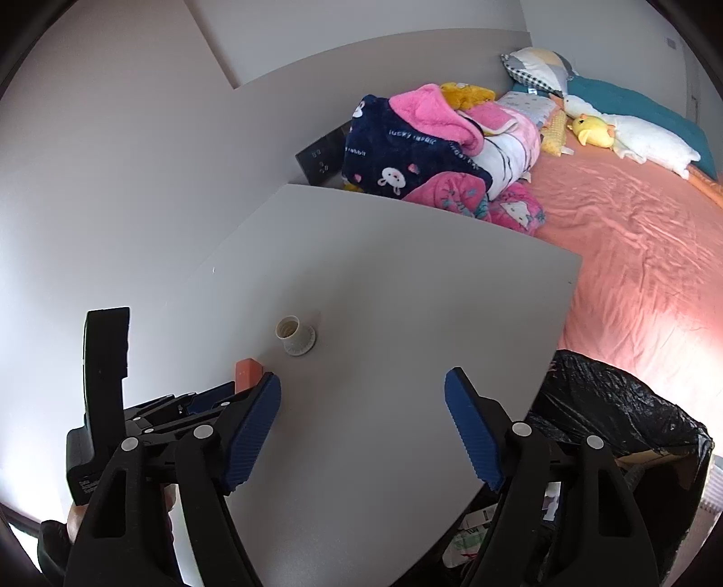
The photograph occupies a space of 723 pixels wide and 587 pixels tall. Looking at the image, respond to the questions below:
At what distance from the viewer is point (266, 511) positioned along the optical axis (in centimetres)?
16.5

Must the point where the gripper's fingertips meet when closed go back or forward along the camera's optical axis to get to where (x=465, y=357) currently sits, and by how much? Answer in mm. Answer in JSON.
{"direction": "forward", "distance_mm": 65}

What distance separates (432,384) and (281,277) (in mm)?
212

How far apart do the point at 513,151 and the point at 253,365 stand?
69.2 cm

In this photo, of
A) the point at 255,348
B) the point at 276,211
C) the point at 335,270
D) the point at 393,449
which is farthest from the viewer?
the point at 276,211

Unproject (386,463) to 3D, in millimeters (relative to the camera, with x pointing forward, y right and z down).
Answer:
(168, 16, 110)

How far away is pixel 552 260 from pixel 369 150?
1.246 feet

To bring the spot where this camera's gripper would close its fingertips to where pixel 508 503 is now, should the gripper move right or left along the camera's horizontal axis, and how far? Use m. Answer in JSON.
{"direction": "right", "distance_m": 0.033}

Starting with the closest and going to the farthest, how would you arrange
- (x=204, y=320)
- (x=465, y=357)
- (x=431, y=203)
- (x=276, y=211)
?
(x=465, y=357) < (x=204, y=320) < (x=431, y=203) < (x=276, y=211)

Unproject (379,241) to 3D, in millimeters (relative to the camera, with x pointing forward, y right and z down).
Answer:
(298, 19, -68)

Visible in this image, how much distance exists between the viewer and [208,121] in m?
0.320

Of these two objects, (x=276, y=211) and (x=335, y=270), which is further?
(x=276, y=211)

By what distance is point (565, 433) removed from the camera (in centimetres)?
31.1

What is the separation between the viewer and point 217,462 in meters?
0.061

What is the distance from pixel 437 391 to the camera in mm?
188

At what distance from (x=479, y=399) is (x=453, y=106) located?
0.616 m

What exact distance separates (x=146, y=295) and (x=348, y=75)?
23.48 inches

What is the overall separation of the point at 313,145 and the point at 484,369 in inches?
19.84

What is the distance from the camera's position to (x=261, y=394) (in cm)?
9.5

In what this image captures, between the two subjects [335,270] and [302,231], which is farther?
[302,231]

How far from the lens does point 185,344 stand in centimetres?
31.2

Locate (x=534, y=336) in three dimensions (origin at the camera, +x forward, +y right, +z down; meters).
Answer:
(0.184, 0.133, 0.025)

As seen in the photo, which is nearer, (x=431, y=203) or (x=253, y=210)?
(x=431, y=203)

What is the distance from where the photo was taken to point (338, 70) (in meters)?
0.431

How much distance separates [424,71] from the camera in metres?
0.596

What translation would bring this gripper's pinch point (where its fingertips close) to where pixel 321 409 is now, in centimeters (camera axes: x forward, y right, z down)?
(7.8, -3.3, 4.7)

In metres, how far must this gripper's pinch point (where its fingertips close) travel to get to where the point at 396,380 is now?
0.080
